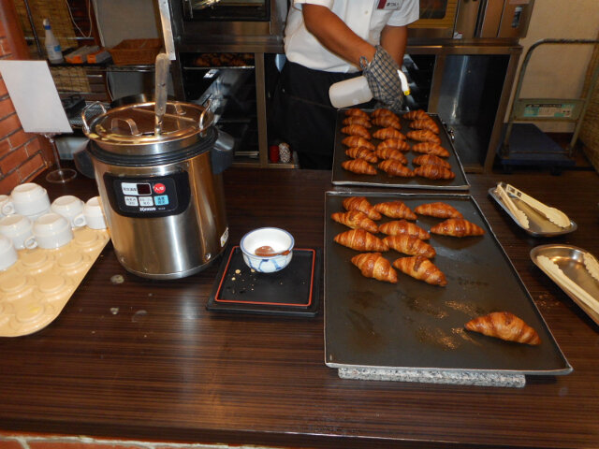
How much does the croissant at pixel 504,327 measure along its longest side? around 14 centimeters
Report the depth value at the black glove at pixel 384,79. around 171 centimeters
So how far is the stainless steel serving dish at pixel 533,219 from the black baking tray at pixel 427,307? around 45 centimeters
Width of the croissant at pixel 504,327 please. around 5 centimeters
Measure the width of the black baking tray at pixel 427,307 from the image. around 35 centimeters
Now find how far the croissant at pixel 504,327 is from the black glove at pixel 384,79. around 90 centimeters
